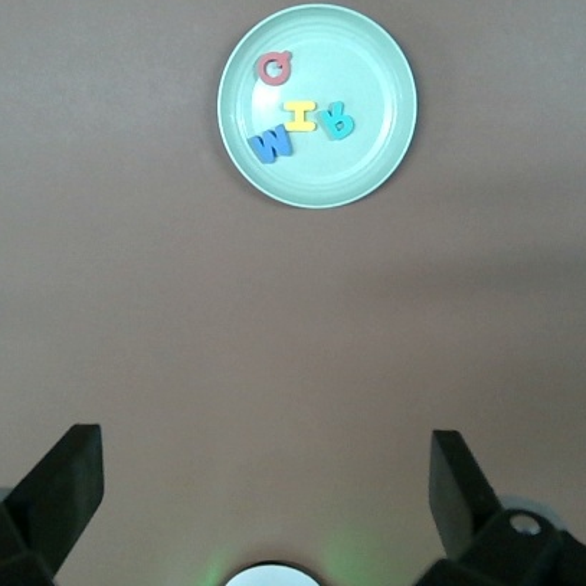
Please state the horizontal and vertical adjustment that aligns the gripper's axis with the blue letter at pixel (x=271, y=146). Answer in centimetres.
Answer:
Shift 2.3 cm to the left and 12.9 cm up.
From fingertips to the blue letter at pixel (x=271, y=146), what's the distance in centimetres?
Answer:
Distance is 44.6 cm.
